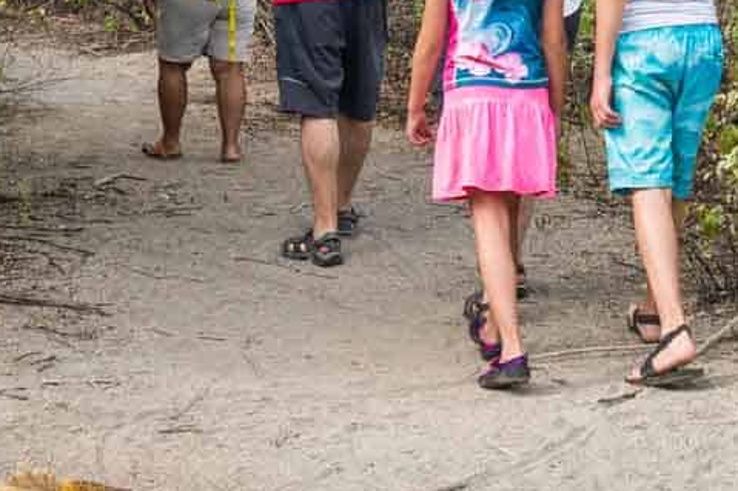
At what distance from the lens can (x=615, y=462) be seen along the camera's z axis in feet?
17.1

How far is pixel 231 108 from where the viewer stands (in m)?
9.83

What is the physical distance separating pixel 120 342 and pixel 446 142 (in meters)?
1.63

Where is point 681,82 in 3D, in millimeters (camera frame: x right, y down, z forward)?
(1083, -567, 5856)

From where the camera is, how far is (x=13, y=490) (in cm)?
407

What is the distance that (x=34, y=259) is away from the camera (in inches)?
309

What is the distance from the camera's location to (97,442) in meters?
5.49

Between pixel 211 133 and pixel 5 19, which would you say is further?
pixel 5 19

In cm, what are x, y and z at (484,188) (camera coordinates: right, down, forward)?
(41, -20, 592)

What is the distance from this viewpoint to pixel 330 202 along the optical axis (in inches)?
309

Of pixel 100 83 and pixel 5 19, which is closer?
pixel 100 83

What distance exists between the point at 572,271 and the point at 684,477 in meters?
2.69

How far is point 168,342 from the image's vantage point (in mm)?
6714

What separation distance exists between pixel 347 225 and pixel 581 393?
275cm

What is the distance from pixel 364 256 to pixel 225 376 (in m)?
1.91

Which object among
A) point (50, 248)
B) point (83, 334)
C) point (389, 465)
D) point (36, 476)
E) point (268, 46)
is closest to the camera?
point (36, 476)

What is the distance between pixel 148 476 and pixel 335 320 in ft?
6.45

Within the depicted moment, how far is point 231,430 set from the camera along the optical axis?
5626 millimetres

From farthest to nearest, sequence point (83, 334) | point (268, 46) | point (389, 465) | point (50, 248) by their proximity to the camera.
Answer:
1. point (268, 46)
2. point (50, 248)
3. point (83, 334)
4. point (389, 465)

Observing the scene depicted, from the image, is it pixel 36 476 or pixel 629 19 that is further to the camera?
pixel 629 19

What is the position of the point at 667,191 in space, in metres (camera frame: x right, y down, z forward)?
(1.04, -0.19, 5.92)

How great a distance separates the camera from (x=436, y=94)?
11.3 metres

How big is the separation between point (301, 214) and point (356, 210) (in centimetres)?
32
